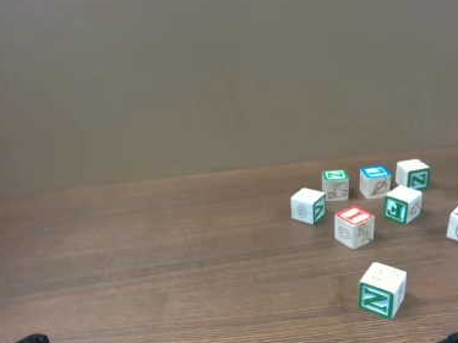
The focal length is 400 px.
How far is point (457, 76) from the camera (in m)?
0.572
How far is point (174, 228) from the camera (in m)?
0.497
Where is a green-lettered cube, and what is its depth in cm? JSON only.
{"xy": [382, 288], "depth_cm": 31.9}
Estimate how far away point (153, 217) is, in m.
0.526
